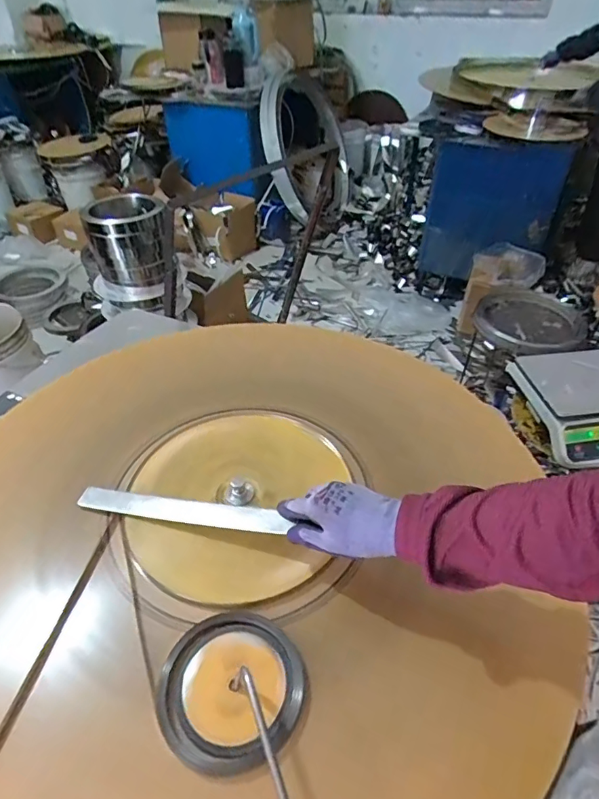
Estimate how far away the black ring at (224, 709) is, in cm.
46.8
